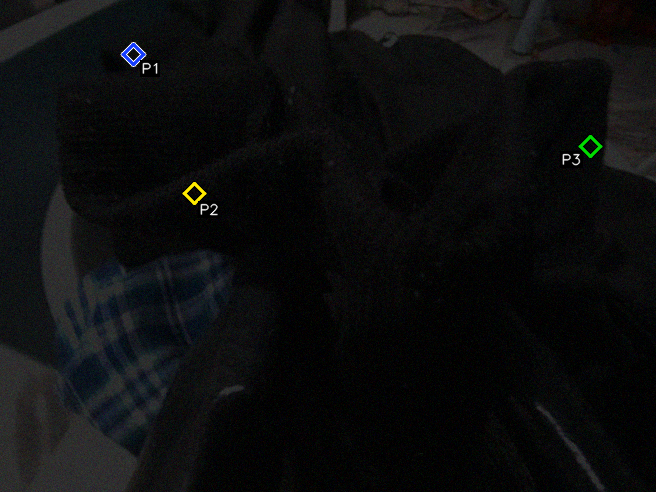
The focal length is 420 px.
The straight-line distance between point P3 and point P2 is 7 cm.
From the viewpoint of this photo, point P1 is 22 cm away.
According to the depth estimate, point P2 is 7 cm from the camera.
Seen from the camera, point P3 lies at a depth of 8 cm.
